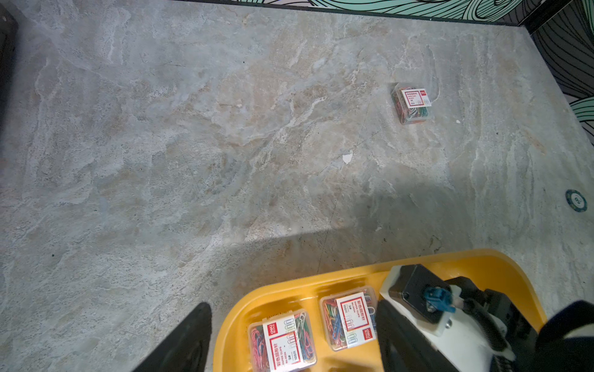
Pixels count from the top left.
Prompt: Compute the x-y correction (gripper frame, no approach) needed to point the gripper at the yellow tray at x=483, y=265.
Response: 0.236 m to the right, 0.106 m down

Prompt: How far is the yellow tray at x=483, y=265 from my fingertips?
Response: 0.288 m

